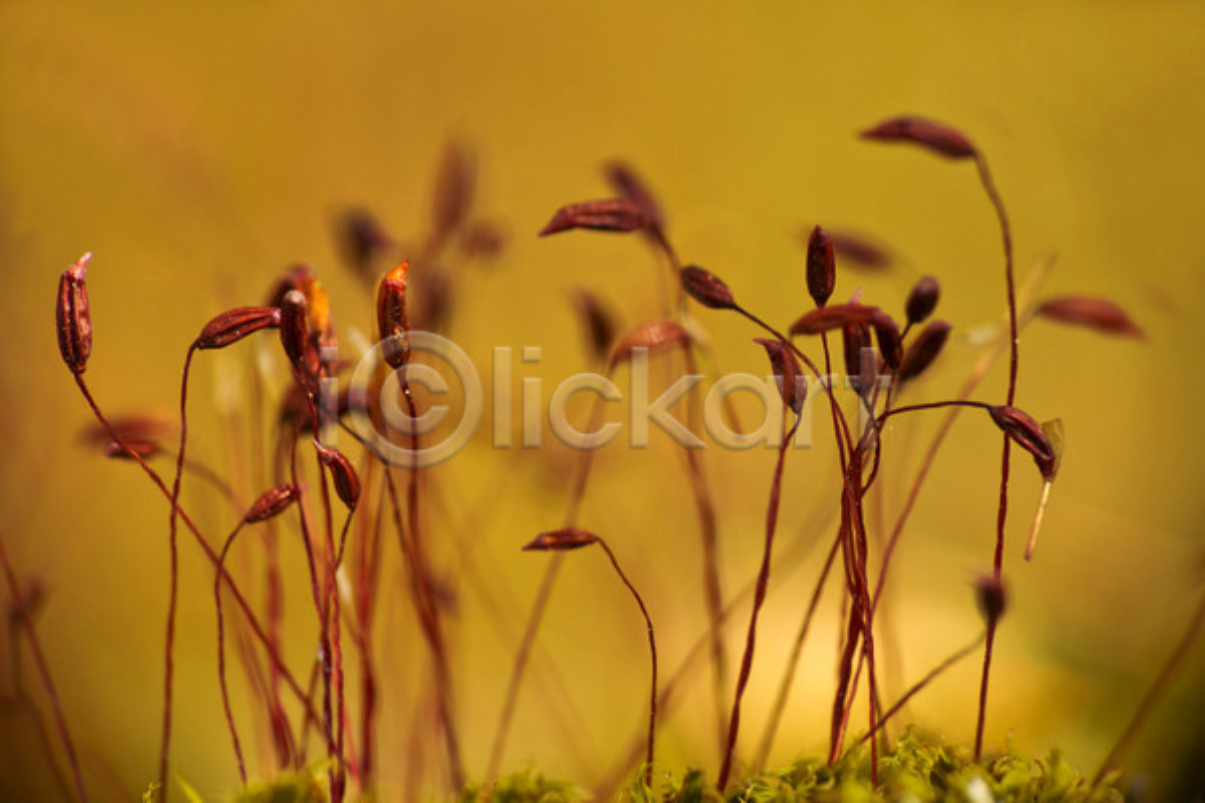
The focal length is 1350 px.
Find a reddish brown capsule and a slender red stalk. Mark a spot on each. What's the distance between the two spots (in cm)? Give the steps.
Reddish brown capsule: pixel (75, 316), depth ≈ 3.3 cm
Slender red stalk: pixel (1005, 452), depth ≈ 3.5 cm
Difference across the image ≈ 2.4 cm
Depth difference = 3.5 - 3.3 = 0.2 cm
Total distance = sqrt(difference across the image^2 + depth difference^2) = sqrt(2.4^2 + 0.2^2) = 2.4 cm
